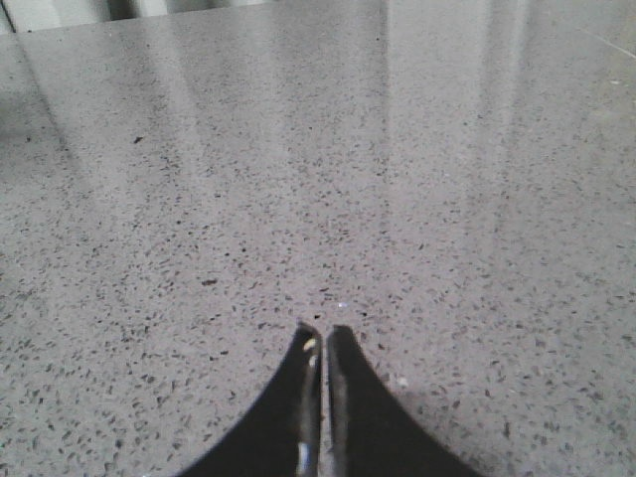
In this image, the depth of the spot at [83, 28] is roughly 570 millimeters.
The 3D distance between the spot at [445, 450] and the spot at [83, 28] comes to 638 millimeters.
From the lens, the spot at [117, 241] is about 231 millimeters away.
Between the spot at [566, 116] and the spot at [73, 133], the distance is 321 millimeters.
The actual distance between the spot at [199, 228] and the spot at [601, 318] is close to 172 millimeters.
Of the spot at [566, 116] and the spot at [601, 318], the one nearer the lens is the spot at [601, 318].
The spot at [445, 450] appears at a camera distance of 67 millimeters.
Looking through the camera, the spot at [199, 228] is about 234 millimeters away.
